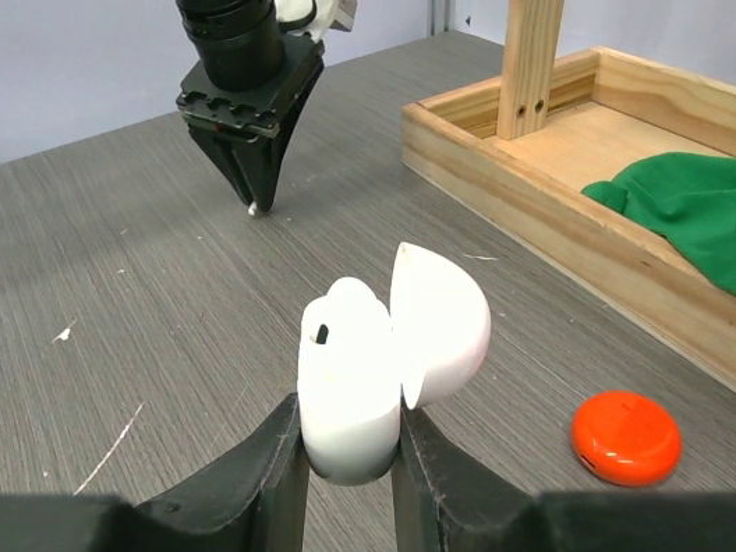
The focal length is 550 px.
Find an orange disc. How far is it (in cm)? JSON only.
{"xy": [626, 438], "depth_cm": 25.4}
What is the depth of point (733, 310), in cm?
27.3
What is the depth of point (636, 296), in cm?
32.4
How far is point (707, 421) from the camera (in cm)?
28.0
